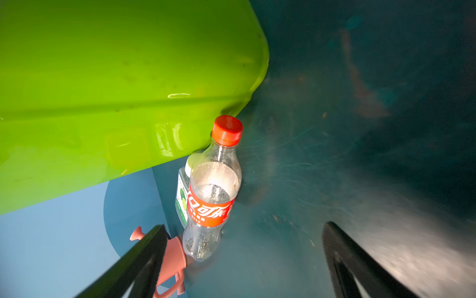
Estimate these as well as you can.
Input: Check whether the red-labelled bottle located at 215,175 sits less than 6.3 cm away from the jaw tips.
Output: no
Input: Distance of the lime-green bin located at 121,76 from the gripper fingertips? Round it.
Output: It's 10 cm.
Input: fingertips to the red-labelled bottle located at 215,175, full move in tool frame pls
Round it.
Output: Move 2 cm to the left, 3 cm down and 9 cm forward.
